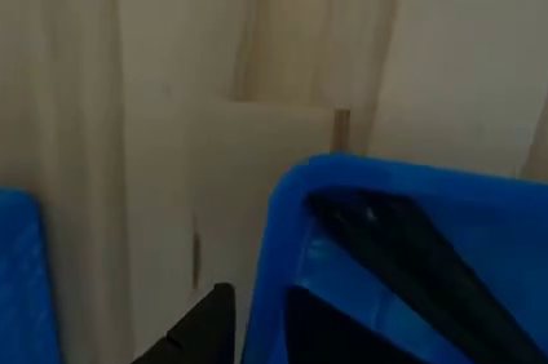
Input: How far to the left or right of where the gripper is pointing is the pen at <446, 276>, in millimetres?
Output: right by 52 millimetres
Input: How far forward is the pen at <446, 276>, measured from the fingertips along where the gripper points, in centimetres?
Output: roughly 1.1 centimetres
